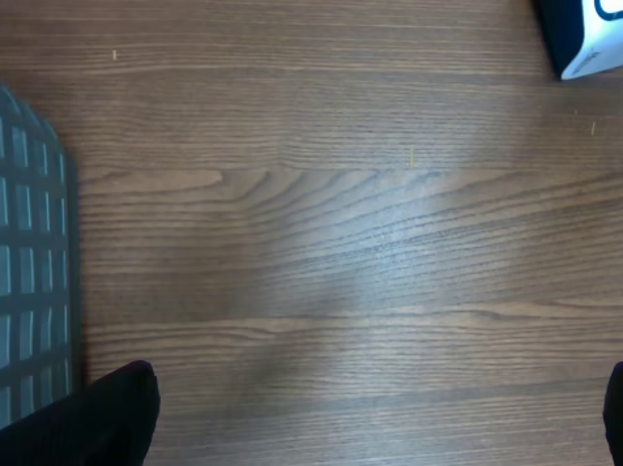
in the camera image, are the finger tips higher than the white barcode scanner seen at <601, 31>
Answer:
No.
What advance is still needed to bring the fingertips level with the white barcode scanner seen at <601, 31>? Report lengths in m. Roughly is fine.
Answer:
Roughly 0.32 m.
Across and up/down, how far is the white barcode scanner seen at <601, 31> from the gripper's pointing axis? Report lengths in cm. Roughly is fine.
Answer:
19 cm right, 7 cm up.
